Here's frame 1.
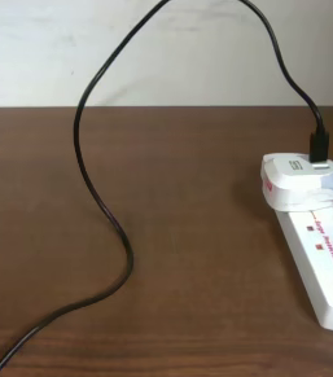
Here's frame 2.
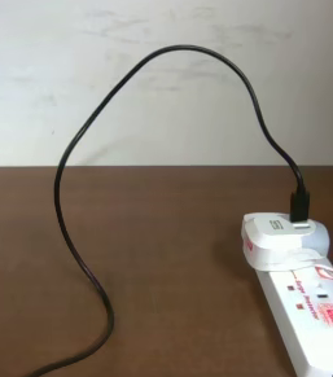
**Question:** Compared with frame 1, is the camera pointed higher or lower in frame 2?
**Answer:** higher

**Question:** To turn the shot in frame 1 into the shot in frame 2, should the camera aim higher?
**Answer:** yes

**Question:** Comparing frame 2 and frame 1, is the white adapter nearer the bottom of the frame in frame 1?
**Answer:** no

